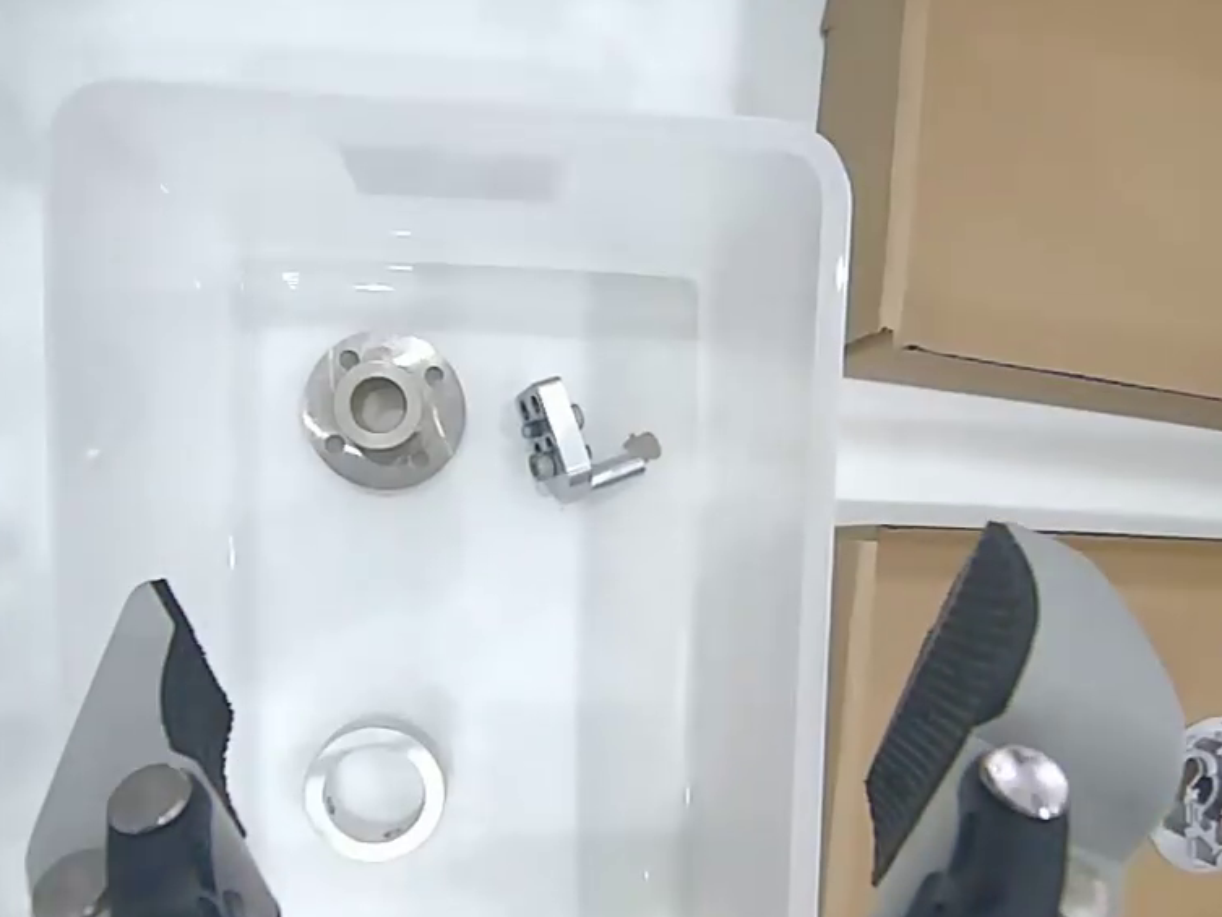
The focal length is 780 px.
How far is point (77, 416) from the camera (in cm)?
19.3
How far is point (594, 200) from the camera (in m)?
0.24
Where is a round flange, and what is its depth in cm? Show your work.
Pixel: (387, 414)
Edges: (302, 411), (464, 411)
Size in the image = 464 - 302 = 162 px
Actual size ≈ 5.7 cm
Depth = focal length · actual size / size in the image = 780 · 5.7 / 162 = 27.4 cm
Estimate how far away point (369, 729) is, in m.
0.29
